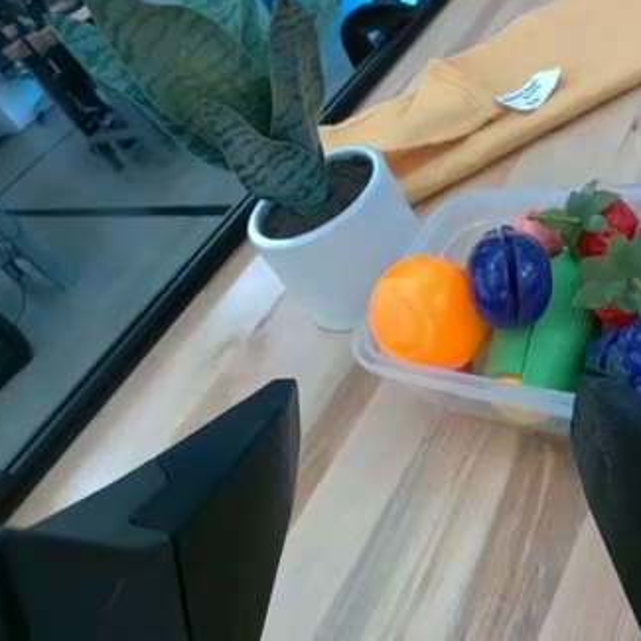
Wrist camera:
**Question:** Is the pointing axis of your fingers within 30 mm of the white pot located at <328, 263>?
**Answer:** No

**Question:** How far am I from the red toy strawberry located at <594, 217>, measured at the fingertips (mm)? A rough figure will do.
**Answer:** 190

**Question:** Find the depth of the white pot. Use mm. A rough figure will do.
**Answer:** 367

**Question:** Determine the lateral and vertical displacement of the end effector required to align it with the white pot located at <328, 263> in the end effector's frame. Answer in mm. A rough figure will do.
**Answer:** 36 to the left / 54 down

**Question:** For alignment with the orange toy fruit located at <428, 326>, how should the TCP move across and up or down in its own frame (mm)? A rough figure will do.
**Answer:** 14 to the right / 52 down

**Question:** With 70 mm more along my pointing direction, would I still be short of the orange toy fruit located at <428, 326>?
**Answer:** Yes

